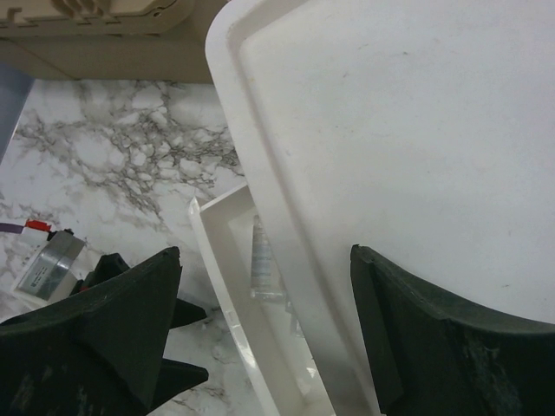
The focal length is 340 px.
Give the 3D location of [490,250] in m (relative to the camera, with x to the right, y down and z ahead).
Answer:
(0.085, 0.016, 0.136)

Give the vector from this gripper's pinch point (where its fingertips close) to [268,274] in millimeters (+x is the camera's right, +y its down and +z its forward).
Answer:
(-9, 58, 266)

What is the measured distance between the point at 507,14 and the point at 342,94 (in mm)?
79

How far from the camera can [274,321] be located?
402 mm

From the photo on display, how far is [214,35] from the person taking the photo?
18.7 centimetres

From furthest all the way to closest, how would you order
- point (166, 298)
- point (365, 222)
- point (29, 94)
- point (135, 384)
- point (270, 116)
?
point (29, 94) → point (270, 116) → point (365, 222) → point (166, 298) → point (135, 384)

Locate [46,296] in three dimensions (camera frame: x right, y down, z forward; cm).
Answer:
(-18.1, 6.7, 26.1)

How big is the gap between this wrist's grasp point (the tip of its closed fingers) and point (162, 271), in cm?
4.5

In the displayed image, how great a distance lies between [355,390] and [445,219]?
0.079 m

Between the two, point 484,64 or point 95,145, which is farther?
point 95,145

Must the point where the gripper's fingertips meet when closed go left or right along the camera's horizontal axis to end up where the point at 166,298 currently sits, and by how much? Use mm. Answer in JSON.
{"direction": "left", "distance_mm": 38}

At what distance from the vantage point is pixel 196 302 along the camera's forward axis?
0.437 metres

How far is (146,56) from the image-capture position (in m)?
0.431

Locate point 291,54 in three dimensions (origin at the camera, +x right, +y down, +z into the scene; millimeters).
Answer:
(6, -84, 181)

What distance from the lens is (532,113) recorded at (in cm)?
14.0

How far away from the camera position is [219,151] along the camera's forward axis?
1.533ft

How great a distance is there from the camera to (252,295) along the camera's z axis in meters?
0.415

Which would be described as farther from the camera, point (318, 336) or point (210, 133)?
point (210, 133)

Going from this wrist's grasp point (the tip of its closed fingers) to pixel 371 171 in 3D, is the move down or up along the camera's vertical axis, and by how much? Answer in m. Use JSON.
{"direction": "up", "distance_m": 0.038}

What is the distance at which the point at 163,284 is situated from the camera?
127 millimetres

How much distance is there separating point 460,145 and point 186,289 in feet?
1.259

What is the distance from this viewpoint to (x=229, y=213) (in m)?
0.415

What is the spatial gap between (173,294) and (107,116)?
0.504 metres

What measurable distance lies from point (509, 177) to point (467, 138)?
0.023 metres

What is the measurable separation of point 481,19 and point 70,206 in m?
0.575

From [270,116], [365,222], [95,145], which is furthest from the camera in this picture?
[95,145]

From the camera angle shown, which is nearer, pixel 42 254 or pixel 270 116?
pixel 270 116
